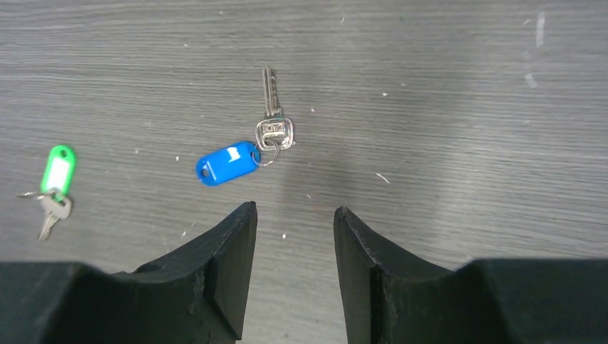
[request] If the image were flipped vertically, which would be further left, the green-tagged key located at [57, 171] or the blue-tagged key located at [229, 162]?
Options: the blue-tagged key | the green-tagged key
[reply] the green-tagged key
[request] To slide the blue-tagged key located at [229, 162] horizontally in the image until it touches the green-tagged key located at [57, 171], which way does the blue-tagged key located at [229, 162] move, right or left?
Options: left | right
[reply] left
